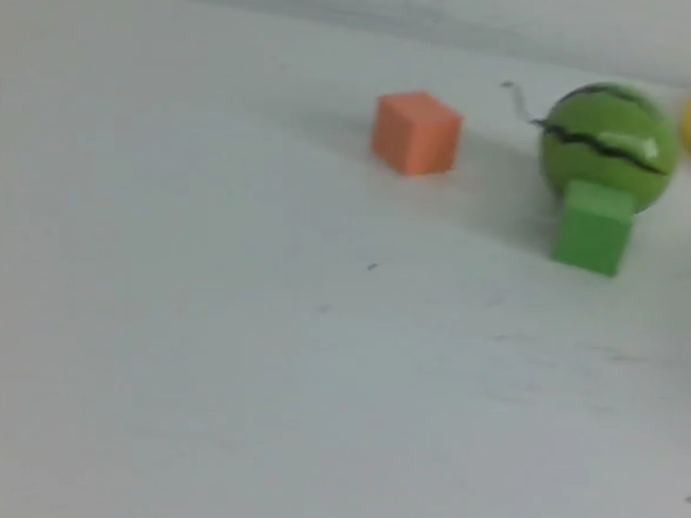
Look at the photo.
Input: Which is closer: the spot at (548, 184), the spot at (587, 298)? Reply in plain English.
Output: That's the spot at (587, 298).
Input: Is the spot at (297, 222) less than 26 cm away from where the picture was taken? Answer yes or no.
Output: no
Input: Do you think the spot at (492, 227) or the spot at (177, 311) is closer to the camera? Reply in plain English.
Output: The spot at (177, 311) is nearer.
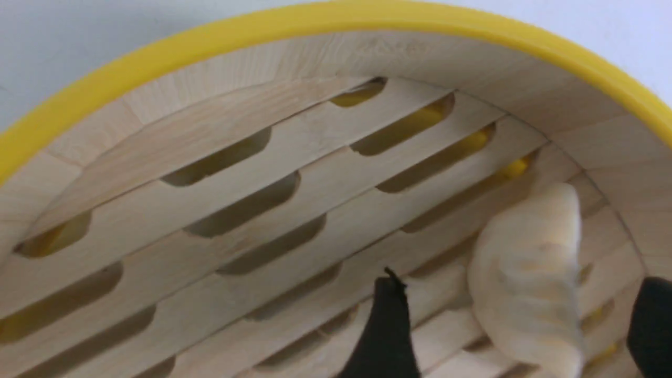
Input: Which is closer: the spot at (416, 302), the spot at (386, 45)? Reply in plain English.
Output: That's the spot at (386, 45).
Input: Is the cream dumpling @ (530, 247) less than 18 cm away from where the picture was taken? Answer yes or no.
Output: yes
